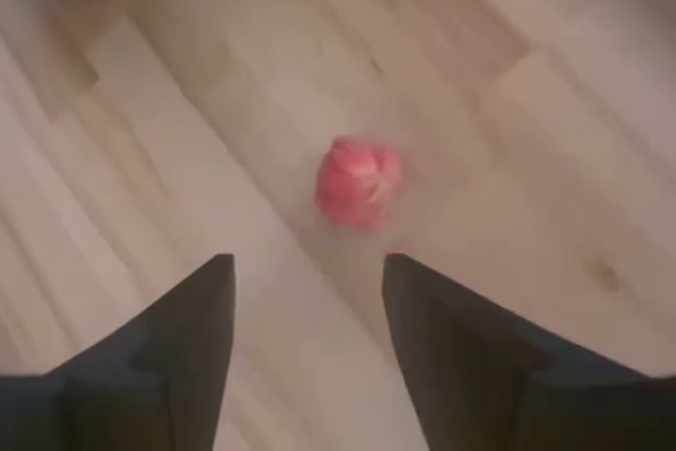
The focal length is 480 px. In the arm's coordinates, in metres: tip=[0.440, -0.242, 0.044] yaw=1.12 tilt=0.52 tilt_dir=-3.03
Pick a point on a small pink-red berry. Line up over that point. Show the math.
Small pink-red berry: pixel (359, 183)
Where the gripper would land: (350, 256)
Offset right in the image ≈ 0.005 m
Offset up in the image ≈ 0.022 m
Image right, in the arm's axes = (cos(yaw), sin(yaw)) = (cos(1.12), sin(1.12)) = (0.436, 0.900)
Image up, in the arm's axes = (-sin(yaw), cos(yaw)) = (-0.900, 0.436)
Move = offset right × image right + offset up × image up = 0.005 × (0.436, 0.900) + 0.022 × (-0.900, 0.436) = (-0.018, 0.014) m
Goal = tip + move = (0.440, -0.242) + (-0.018, 0.014) = (0.422, -0.228) m
Length of the move = √((-0.018)² + 0.014²) = 0.023 m
Lined up before moving (within 0.02 m)? 0.023 ≥ 0.02, so no
